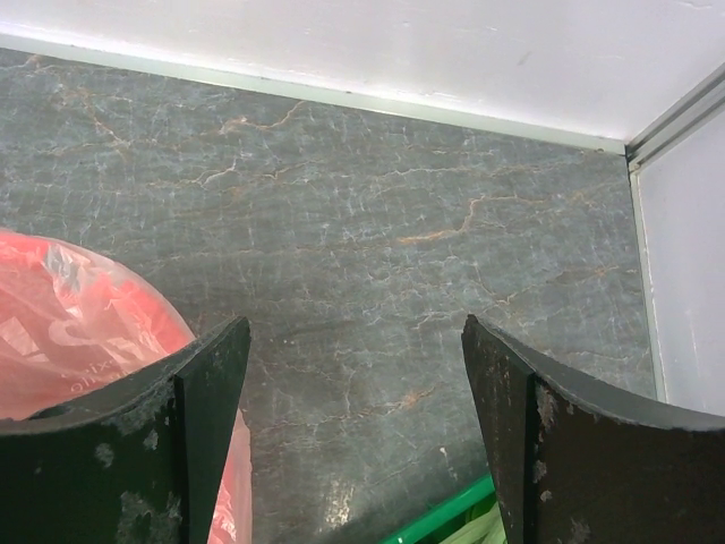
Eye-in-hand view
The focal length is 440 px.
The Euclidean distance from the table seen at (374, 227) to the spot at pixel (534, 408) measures 40.3 cm.
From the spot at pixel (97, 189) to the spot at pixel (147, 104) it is 11.6 cm.
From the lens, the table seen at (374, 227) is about 48.7 cm away.
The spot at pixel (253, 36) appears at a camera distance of 49.4 cm.
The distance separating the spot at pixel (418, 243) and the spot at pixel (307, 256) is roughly 12.2 cm.
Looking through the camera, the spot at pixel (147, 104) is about 49.8 cm away.
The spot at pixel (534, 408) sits 9.2 cm from the camera.
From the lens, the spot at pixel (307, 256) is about 46.6 cm away.
